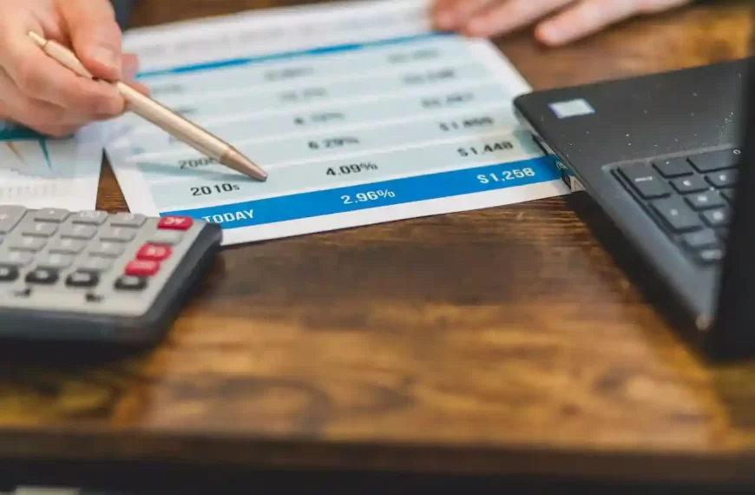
So which is further, the spot at pixel <618, 417> or the pen near <160, 115>? Tell me briefly. Answer: That's the pen near <160, 115>.
Which is further off, the spot at pixel <670, 344> or the spot at pixel <72, 199>? Tell me briefly. Answer: It would be the spot at pixel <72, 199>.
From where the camera stands, is the spot at pixel <216, 414> or the pen tip near <244, 165> closer? Tell me briefly. Answer: The spot at pixel <216, 414> is the nearer one.
